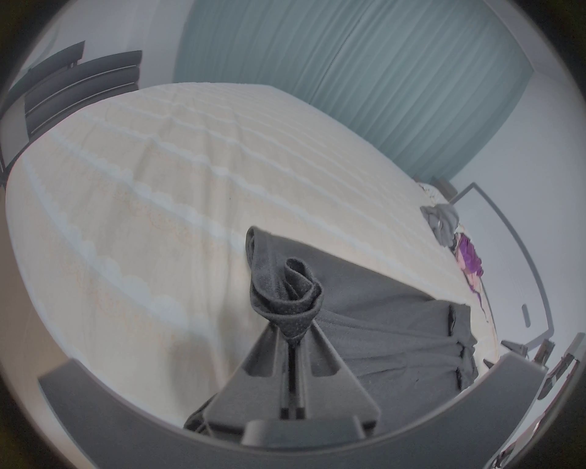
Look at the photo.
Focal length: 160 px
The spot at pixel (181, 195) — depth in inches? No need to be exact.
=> 5 inches
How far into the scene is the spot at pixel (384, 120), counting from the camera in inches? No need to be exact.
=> 44 inches
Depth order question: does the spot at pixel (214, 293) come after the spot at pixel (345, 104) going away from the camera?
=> no
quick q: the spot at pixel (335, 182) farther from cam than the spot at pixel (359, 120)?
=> no
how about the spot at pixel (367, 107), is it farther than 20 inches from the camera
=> yes
